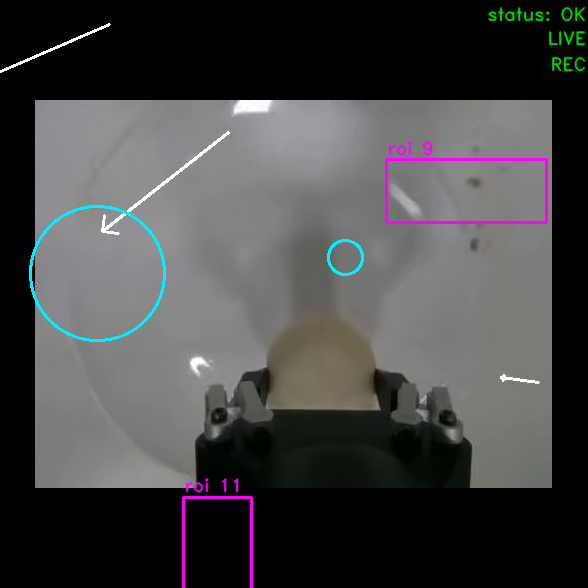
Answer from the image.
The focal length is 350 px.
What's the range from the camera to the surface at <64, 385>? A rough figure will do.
27 centimetres
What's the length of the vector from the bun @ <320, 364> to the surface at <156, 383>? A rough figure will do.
14 centimetres
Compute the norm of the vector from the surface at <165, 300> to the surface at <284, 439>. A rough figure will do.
17 centimetres
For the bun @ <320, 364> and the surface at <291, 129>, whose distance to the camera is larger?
The surface at <291, 129>
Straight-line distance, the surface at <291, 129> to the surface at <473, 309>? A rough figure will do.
22 centimetres
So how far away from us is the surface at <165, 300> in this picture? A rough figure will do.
28 centimetres
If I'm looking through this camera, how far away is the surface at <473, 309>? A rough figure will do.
31 centimetres
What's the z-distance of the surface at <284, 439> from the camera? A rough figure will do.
14 centimetres
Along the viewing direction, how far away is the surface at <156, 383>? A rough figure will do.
27 centimetres
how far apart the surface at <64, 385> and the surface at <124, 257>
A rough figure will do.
11 centimetres
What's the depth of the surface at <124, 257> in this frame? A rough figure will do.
27 centimetres
